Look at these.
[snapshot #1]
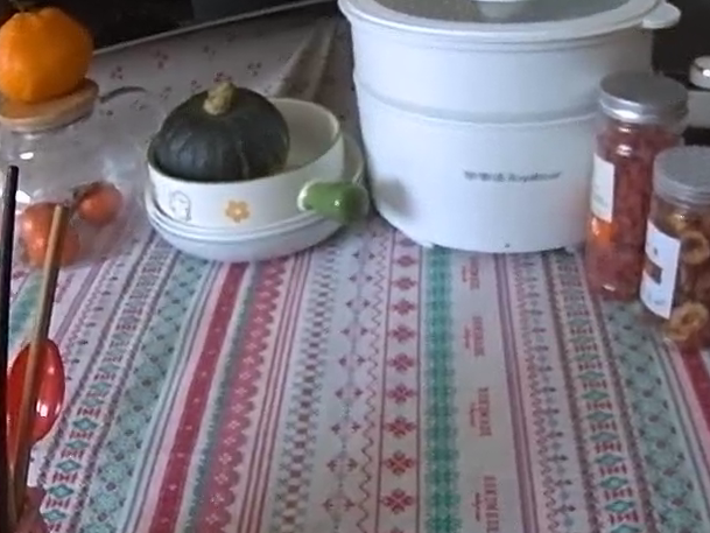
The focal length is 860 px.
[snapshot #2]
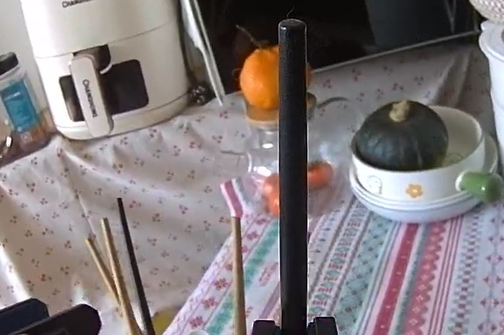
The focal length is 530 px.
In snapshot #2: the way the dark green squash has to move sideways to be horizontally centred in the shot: left.
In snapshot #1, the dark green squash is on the left.
